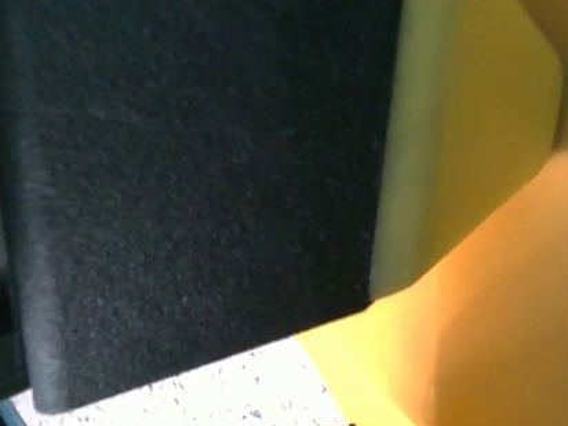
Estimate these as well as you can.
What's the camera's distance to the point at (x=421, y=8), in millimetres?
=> 45 millimetres
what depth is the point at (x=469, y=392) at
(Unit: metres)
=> 0.090 metres
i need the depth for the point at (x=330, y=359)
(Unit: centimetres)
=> 11.5 centimetres
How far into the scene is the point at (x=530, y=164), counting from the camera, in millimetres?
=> 69 millimetres
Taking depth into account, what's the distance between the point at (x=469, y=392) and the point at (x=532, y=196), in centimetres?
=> 3.7 centimetres
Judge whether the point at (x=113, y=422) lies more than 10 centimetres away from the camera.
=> yes
